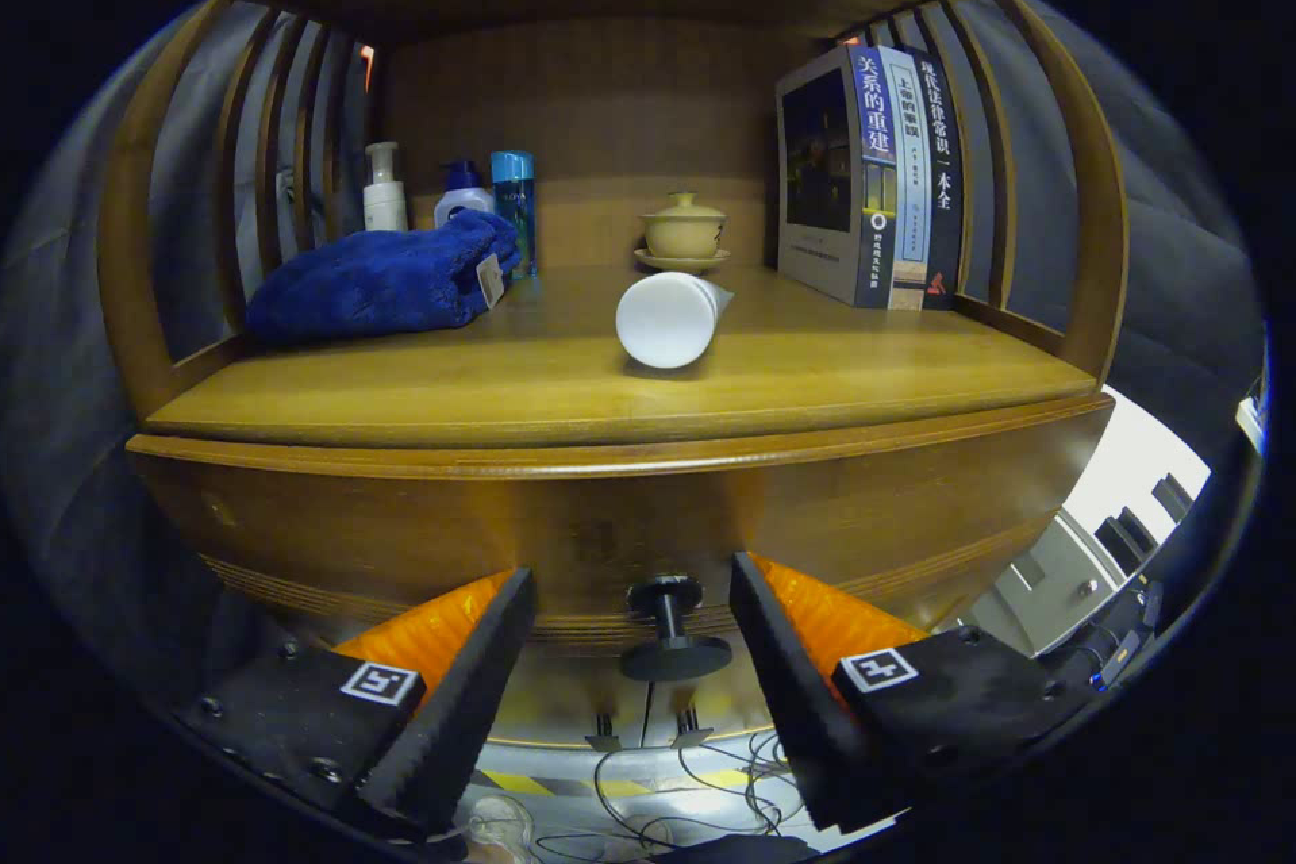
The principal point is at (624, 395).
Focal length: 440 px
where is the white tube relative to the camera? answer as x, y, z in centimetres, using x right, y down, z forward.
[1.7, -3.1, 15.5]
